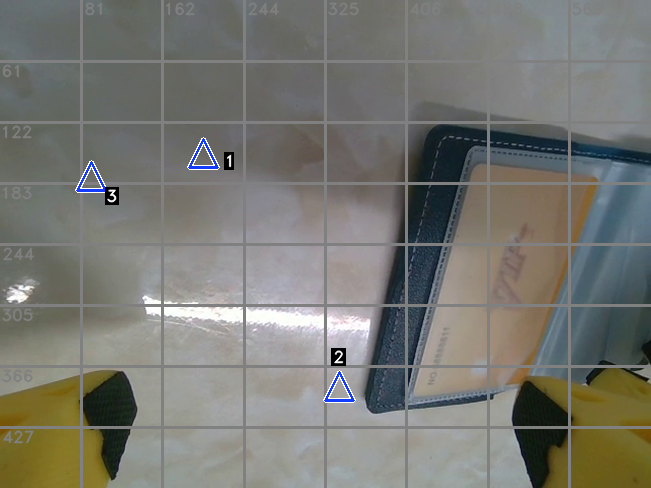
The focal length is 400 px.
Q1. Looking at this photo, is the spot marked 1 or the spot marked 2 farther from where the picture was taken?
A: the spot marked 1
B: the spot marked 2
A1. B

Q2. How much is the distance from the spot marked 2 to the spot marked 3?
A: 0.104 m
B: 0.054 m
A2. A

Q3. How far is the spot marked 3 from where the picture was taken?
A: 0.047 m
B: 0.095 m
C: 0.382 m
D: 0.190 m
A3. B

